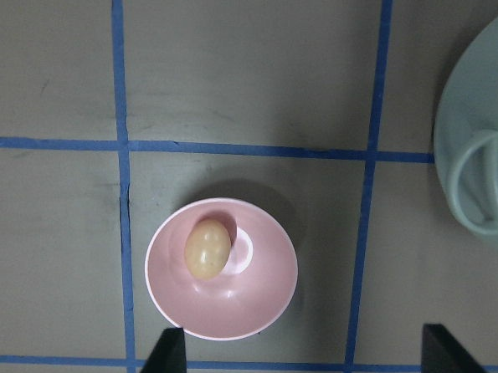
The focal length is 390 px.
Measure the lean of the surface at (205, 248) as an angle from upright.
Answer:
75 deg
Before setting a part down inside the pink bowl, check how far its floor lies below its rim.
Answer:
4.9 cm
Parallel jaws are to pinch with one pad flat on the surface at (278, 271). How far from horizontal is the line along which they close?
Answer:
35 deg
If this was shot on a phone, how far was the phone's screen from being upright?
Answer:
78 deg
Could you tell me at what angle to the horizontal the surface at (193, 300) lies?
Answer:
64 deg
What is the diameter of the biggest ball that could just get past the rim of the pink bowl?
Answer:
12.7 cm
